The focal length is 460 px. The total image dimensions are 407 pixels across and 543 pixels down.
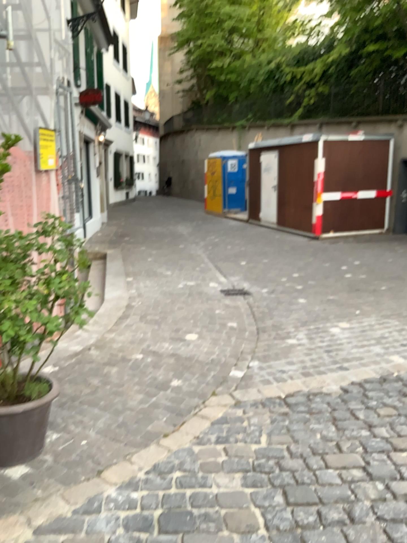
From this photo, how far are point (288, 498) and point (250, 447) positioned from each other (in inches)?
18.3

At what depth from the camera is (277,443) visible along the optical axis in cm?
271

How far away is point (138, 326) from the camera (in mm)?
4680

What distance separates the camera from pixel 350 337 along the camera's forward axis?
4484 mm

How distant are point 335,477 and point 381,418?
2.56ft

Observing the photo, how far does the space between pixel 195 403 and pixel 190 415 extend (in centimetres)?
17

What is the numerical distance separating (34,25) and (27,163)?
1.35m

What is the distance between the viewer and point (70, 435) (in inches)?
107

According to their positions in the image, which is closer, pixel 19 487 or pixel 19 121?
pixel 19 487

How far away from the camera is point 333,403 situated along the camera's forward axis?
10.5 feet

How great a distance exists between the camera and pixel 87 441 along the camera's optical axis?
2656 millimetres

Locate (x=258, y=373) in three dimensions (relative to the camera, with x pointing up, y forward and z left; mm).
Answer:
(-834, 3695, -438)

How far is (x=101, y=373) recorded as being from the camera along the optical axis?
3.59 metres

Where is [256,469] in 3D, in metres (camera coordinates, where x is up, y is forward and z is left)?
(-1.07, 2.46, -0.28)

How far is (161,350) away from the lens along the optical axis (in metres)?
4.10

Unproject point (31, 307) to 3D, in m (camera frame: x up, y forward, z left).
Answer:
(-0.18, 2.15, 0.81)

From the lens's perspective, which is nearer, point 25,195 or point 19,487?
point 19,487

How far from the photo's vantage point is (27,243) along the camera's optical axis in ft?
7.62

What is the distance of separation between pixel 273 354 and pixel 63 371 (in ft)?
5.88

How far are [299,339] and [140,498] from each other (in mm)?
2604
